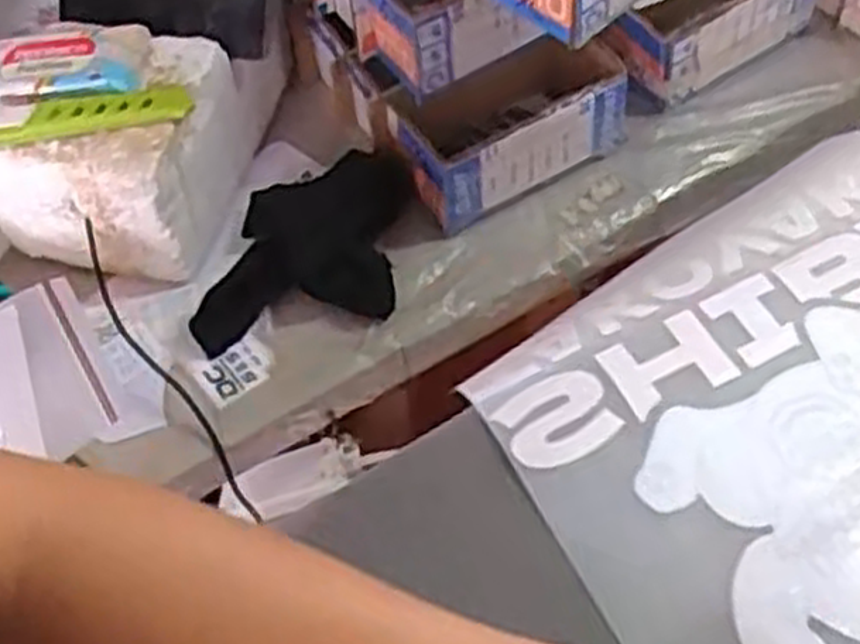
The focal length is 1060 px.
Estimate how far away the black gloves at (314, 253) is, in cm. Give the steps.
Edges: (199, 304), (396, 303)
Real size ≈ 13.8 cm
Size in the image = √((396 - 199)² + (304 - 303)²) = 197 px
Depth = focal length · real size / size in the image = 1060 · 13.8 / 197 = 74.3 cm
